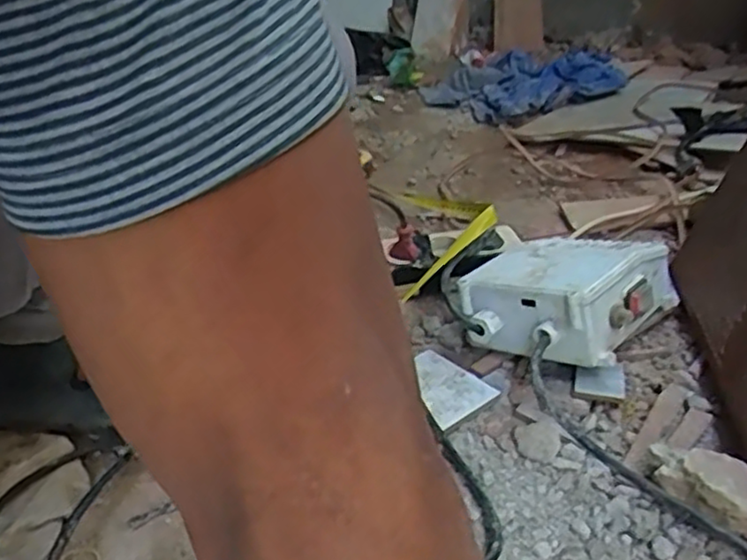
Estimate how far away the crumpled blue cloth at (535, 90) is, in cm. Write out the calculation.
Edge pixels: (424, 102), (610, 58)
True size ≈ 35.7 cm
Apparent size = √((610 − 424)² + (102 − 58)²) = 191 px
Focal length ≈ 700 px
Depth = focal length × true size / apparent size = 700 × 35.7 / 191 = 130.8 cm
